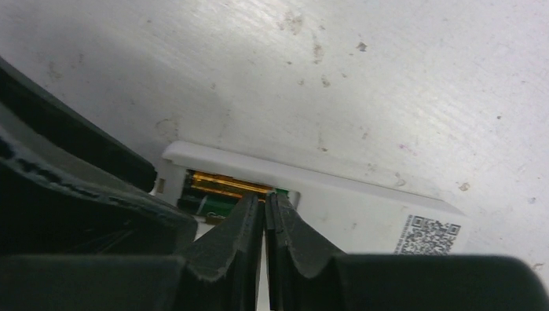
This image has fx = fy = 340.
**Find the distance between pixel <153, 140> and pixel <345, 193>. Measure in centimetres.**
That's roughly 9.0 centimetres.

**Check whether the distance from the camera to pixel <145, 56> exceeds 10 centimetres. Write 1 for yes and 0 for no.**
1

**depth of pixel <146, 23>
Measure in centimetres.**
About 14.1 centimetres.

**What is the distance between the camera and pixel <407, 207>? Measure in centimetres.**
The depth is 15.7 centimetres.

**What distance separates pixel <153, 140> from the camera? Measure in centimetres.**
15.5 centimetres or so.

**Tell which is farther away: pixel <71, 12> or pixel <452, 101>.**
It's pixel <452, 101>.

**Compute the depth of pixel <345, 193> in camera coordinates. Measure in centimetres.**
15.1 centimetres.

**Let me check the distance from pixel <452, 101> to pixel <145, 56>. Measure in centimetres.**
14.4 centimetres

